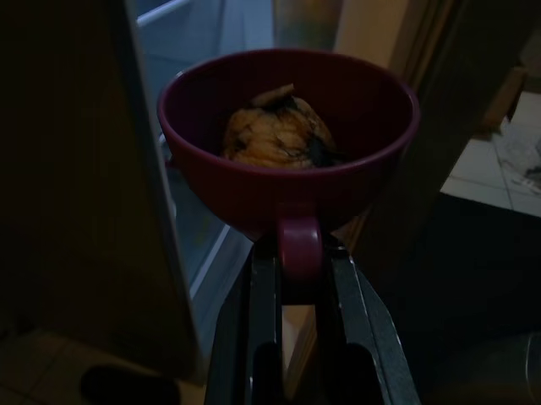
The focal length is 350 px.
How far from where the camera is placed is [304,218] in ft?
0.309

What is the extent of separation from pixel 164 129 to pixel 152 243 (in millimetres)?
354

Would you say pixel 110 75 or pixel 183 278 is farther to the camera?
pixel 183 278

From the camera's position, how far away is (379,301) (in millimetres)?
76

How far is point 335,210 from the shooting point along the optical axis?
102mm

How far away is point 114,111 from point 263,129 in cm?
21.8

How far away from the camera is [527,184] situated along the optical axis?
4.280 feet

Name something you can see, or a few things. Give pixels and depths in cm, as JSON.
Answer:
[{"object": "muffin", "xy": [279, 134], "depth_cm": 15.5}]

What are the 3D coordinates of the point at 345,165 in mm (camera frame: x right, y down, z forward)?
(19, -9, 89)

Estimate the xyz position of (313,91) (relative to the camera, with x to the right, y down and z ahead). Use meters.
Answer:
(0.019, -0.054, 0.167)

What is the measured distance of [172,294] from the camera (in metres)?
0.508

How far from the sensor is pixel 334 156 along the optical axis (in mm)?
141

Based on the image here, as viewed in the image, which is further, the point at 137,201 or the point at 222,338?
the point at 137,201

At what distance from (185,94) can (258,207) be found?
6.9 cm

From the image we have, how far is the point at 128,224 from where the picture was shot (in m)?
0.419

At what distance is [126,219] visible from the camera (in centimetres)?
41.3
